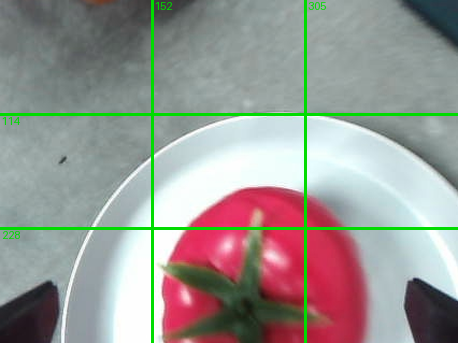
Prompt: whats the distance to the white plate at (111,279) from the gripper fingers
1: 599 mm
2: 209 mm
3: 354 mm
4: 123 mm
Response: 4

